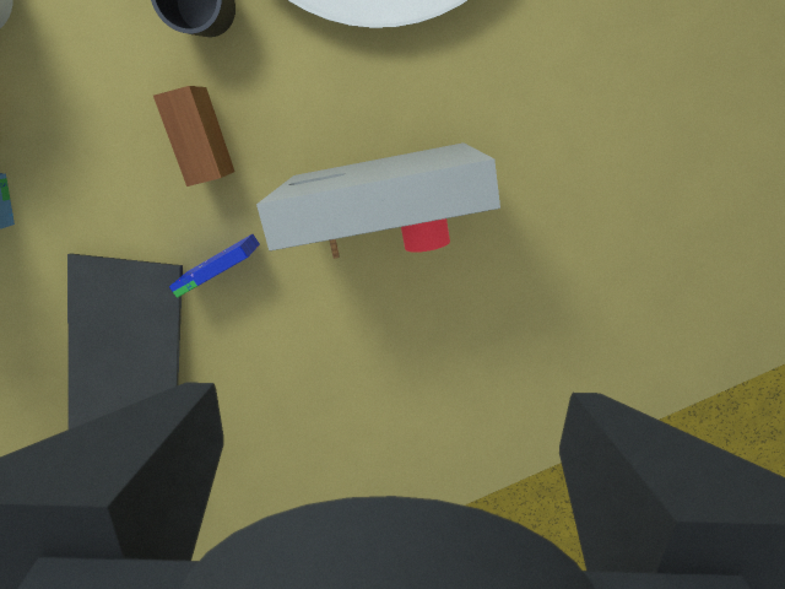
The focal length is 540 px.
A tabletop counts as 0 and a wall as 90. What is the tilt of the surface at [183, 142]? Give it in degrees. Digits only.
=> 0
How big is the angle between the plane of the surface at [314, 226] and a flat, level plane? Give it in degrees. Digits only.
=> 0
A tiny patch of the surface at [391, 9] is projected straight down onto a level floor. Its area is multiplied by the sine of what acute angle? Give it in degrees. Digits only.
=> 56
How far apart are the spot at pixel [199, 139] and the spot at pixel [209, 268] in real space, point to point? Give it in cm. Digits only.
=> 10
